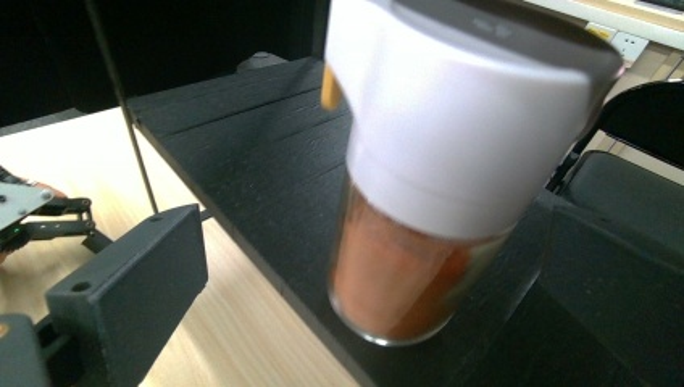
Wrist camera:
how far is the point at x=358, y=352 from the point at x=104, y=115 in real life
(in cm) Round it. Digits only.
51
Camera distance of the point at x=292, y=323, in cm? Round it. Digits only.
31
In terms of depth, which comes first from the camera: the point at x=281, y=249 or the point at x=104, y=115?
point at x=281, y=249
Quick check: how far is the point at x=212, y=308 from the point at x=279, y=332, in cm? Round it. Digits only.
6
Determine whether the point at x=358, y=352 is positioned farther from the camera than the point at x=279, y=332.
No
